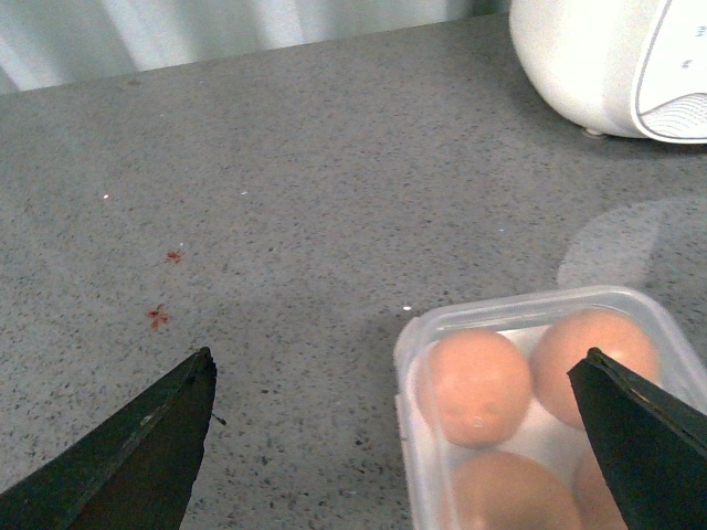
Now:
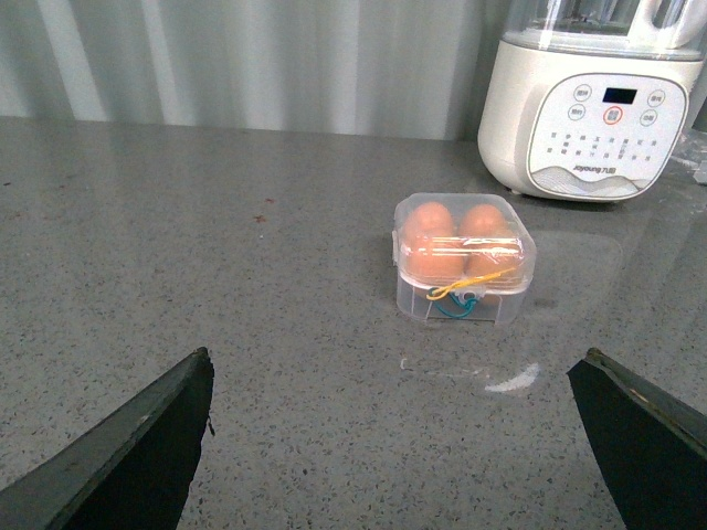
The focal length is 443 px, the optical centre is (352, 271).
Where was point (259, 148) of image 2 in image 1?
[159, 115]
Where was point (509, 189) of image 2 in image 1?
[583, 127]
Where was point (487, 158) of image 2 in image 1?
[540, 82]
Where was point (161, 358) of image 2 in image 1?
out of view
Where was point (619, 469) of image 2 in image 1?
on the gripper
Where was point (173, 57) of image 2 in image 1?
out of view
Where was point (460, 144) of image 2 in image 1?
[473, 24]
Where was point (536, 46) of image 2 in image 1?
out of view
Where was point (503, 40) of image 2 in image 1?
out of view
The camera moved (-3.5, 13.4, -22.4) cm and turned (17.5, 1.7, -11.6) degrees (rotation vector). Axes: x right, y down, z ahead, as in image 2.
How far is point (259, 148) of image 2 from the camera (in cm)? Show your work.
Same point in image 1: (159, 115)
Lens distortion: small
Corrected for the turn = (159, 115) rotated by (-17.5, -1.7, 11.6) degrees = (177, 220)
Disparity in x = 177 - 259 = -82 px
Pixels from centre = 177 - 352 = -175 px
Depth = (focal length * move right - pixels from centre * move ahead) / disparity = (443 * (-3.5) - (-175) * (-22.4)) / (-82) = (-1550.5 - 3920) / (-82) = -5470.5 / (-82) = 66.7 cm
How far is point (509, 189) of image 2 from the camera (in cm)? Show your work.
Same point in image 1: (583, 127)
Lens distortion: small
Corrected for the turn = (583, 127) rotated by (-17.5, -1.7, 11.6) degrees = (569, 312)
Disparity in y = 312 - 189 = 123 px
Pixels from centre = 312 - 271 = 41 px
Depth = (focal length * move down - pixels from centre * move ahead) / disparity = (443 * 13.4 - 41 * (-22.4)) / 123 = (5936.2 - (-918.4)) / 123 = 6854.6 / 123 = 55.7 cm
